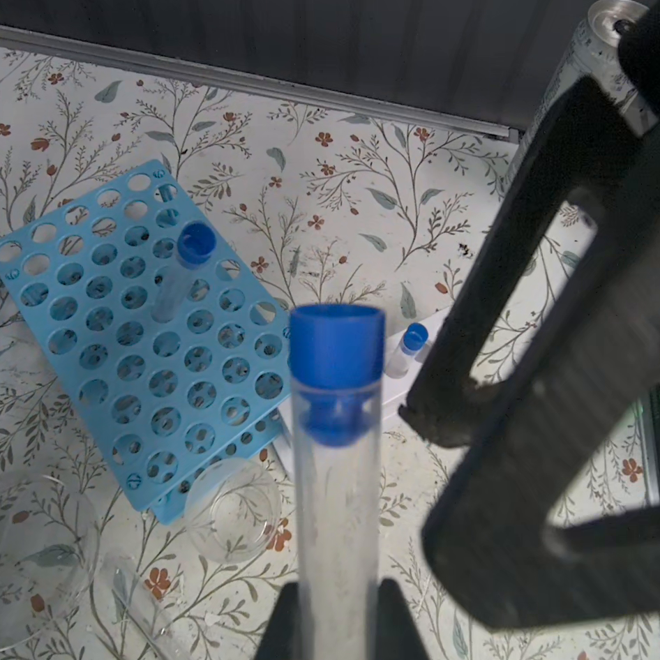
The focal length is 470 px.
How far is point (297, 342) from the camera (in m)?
0.07
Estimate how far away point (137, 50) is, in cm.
54.8
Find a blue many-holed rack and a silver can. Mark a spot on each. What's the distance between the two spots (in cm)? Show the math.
Blue many-holed rack: pixel (176, 391), depth ≈ 27.3 cm
Silver can: pixel (590, 54), depth ≈ 30.8 cm
Difference in the image plane ≈ 32.9 cm
Depth difference = 30.8 - 27.3 = 3.5 cm
Total distance = sqrt(difference in the image plane^2 + depth difference^2) = sqrt(32.9^2 + 3.5^2) = 33.1 cm
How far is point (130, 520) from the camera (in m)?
0.30
